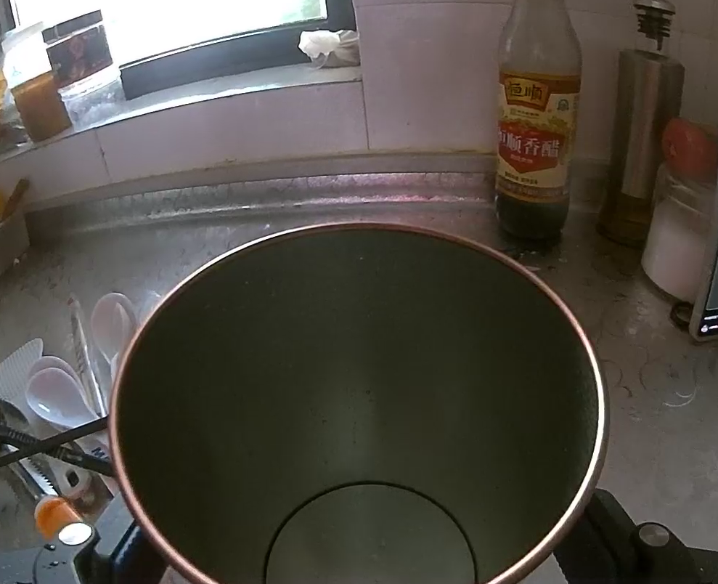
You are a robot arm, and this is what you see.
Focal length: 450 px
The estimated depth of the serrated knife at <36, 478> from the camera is 204mm.
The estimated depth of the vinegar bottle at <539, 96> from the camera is 281mm.
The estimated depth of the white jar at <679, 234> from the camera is 258mm.
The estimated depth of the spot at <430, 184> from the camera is 410mm.
